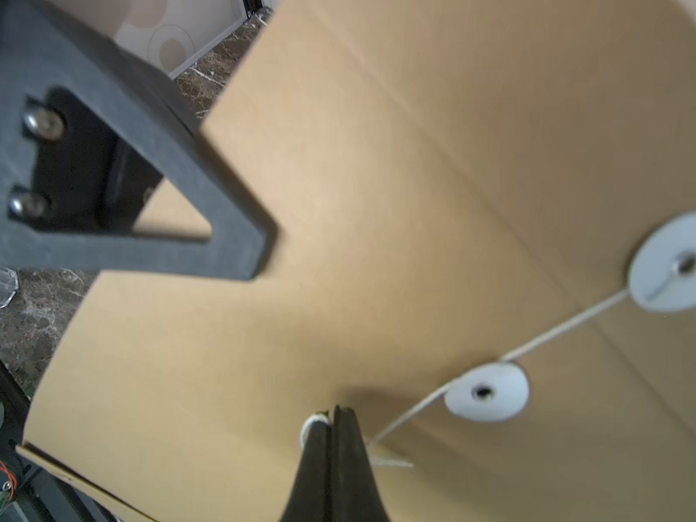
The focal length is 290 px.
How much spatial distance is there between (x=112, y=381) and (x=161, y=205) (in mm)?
74

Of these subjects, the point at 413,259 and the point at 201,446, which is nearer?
the point at 413,259

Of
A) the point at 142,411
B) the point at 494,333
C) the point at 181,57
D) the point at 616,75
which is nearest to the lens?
the point at 616,75

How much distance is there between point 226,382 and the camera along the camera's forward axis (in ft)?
0.338

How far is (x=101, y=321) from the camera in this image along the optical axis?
9.7 cm

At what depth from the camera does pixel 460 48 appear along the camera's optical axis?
0.062 metres

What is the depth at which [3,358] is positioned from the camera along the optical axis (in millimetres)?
374

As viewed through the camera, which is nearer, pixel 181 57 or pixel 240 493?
pixel 240 493

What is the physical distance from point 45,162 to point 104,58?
0.031m

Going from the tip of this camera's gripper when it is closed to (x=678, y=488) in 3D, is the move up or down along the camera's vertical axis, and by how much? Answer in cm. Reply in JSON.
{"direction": "down", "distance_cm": 2.2}

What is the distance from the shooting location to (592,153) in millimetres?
67

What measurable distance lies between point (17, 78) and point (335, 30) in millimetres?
79

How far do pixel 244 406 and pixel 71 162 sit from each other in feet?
0.301

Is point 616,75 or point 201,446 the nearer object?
point 616,75

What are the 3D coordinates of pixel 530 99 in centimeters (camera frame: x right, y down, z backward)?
(3.9, -3.2, -6.4)

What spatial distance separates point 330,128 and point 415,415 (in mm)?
89

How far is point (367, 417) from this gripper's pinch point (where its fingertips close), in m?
0.014

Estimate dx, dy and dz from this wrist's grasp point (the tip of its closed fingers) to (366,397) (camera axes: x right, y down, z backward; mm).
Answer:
(10, -7, -5)

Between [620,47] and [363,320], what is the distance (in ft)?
0.261

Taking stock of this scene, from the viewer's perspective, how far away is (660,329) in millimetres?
82

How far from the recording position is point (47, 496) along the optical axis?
32.7 centimetres

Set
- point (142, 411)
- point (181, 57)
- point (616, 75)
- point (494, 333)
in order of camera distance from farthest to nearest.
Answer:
point (181, 57) > point (142, 411) > point (494, 333) > point (616, 75)

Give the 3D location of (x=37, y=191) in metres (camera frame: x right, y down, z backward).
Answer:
(-0.086, -0.018, -0.076)

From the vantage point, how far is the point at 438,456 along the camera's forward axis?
0.108 meters

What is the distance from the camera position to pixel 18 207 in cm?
7.4

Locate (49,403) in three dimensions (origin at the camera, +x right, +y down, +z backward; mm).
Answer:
(-131, 58, -121)

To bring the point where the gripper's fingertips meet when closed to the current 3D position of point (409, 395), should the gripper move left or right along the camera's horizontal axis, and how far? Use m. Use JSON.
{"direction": "right", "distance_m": 0.024}
